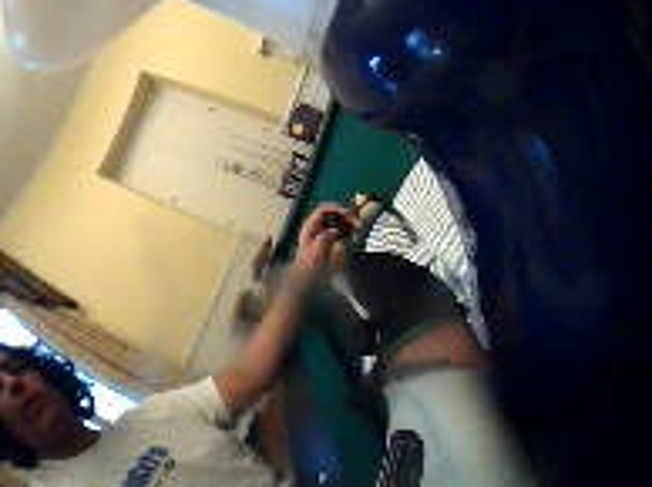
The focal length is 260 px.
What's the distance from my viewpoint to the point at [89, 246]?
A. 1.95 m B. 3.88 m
A. 1.95 m
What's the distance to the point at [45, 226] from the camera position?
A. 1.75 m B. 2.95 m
A. 1.75 m
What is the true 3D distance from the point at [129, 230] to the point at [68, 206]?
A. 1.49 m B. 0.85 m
B. 0.85 m
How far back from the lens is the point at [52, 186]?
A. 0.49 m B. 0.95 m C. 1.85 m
C. 1.85 m
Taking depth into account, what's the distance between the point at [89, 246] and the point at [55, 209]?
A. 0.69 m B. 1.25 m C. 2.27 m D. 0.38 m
A. 0.69 m
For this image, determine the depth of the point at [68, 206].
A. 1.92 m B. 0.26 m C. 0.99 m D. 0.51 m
A. 1.92 m
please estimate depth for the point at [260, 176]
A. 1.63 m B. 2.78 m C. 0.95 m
B. 2.78 m
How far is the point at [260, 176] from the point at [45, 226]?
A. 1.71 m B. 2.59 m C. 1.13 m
B. 2.59 m
